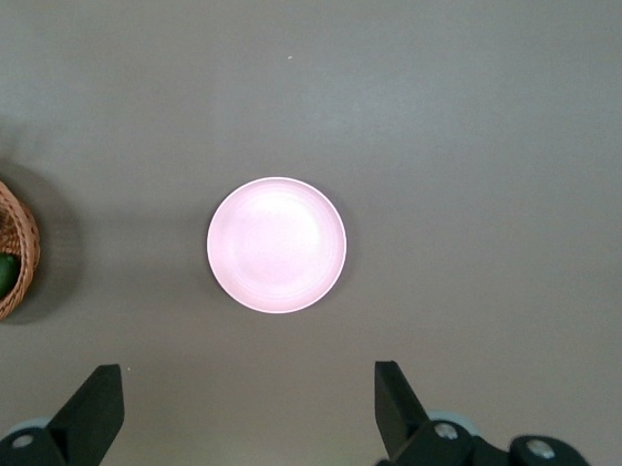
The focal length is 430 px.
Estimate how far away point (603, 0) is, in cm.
57.1
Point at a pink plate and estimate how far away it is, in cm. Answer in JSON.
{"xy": [276, 234], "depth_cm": 62.2}
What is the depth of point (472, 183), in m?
0.61
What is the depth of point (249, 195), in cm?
61.0
